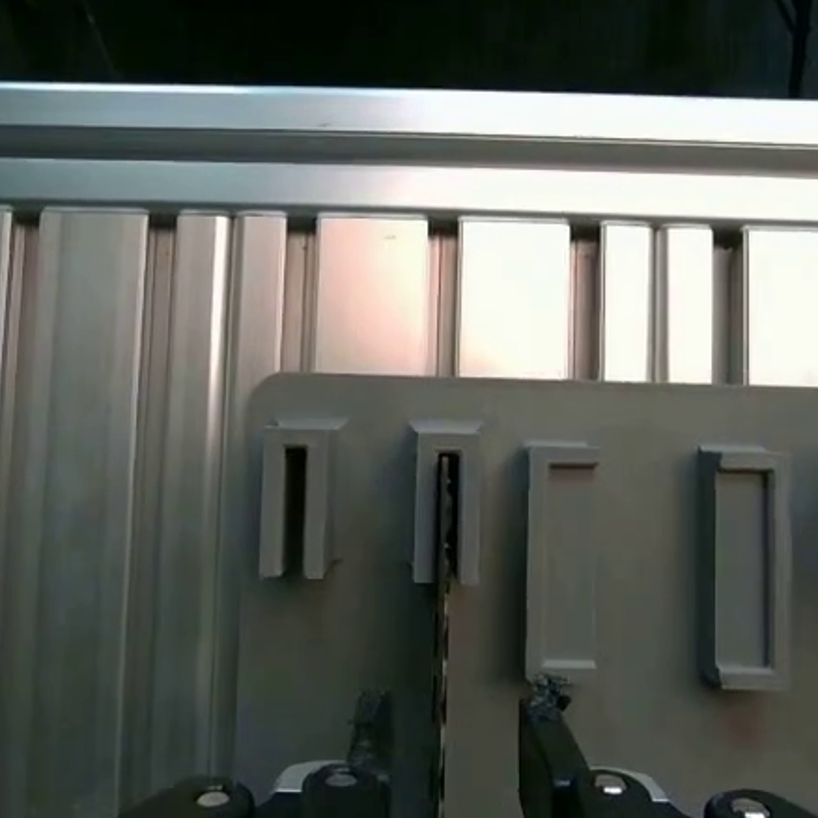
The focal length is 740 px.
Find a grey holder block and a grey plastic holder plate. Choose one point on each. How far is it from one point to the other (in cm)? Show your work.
Grey holder block: at (746, 564), depth ≈ 18.5 cm
Grey plastic holder plate: at (675, 533), depth ≈ 19.4 cm
Gap in the image plane ≈ 1.6 cm
Depth gap = 19.4 - 18.5 = 0.9 cm
Distance = √(gap in the image plane² + depth gap²) = √(1.6² + 0.9²) = 1.8 cm
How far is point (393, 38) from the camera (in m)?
1.001
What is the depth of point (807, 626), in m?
0.193
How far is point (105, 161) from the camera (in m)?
0.207
